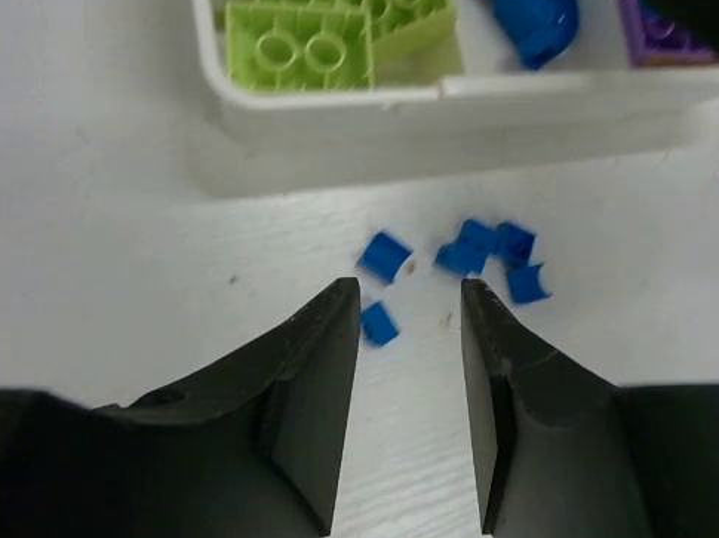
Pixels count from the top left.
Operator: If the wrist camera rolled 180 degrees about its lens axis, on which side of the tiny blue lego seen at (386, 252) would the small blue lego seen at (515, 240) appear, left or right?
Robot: left
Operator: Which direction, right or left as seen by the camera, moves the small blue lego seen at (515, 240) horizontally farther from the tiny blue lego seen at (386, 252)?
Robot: right
